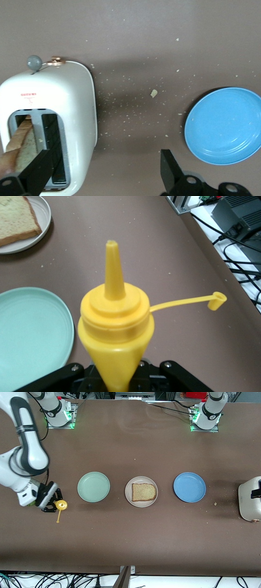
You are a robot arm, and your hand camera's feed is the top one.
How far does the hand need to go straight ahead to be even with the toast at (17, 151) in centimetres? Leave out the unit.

7.5

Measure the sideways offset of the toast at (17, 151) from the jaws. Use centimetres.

left 12.2

